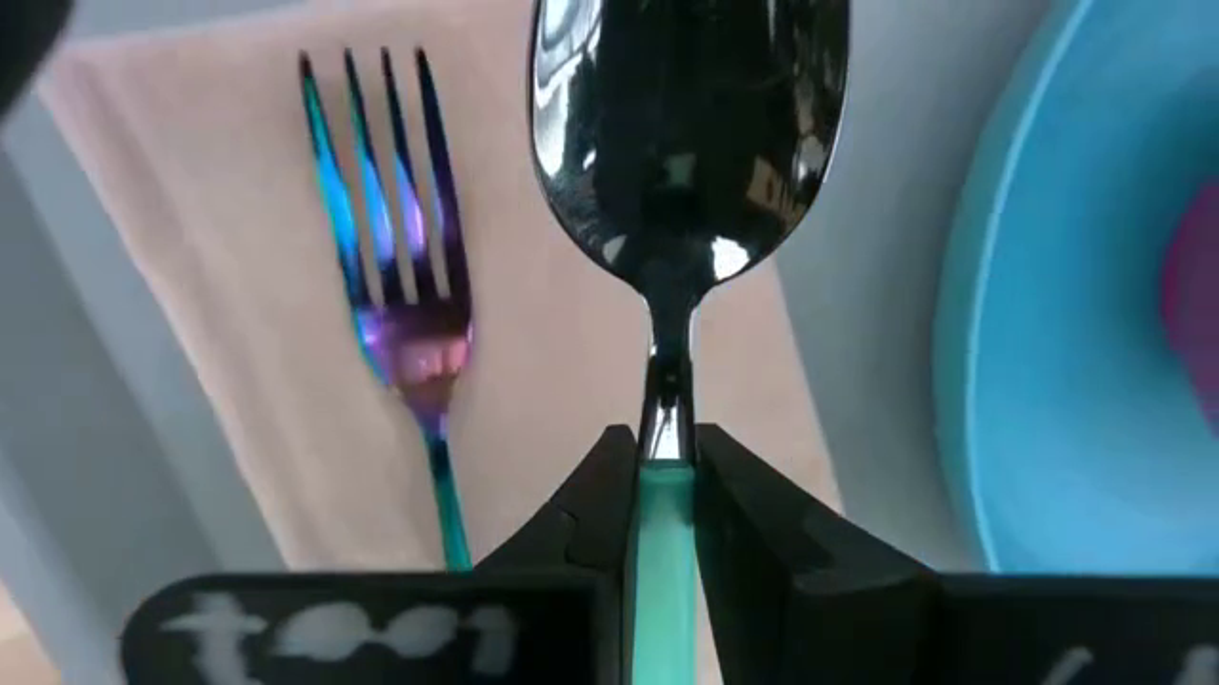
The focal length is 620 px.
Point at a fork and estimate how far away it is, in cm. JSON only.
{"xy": [412, 330], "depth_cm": 12.4}
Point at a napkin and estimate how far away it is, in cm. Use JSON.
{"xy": [172, 101], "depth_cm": 10.3}
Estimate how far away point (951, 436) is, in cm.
14.5
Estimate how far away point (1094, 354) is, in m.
0.172
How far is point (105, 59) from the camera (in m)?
0.101
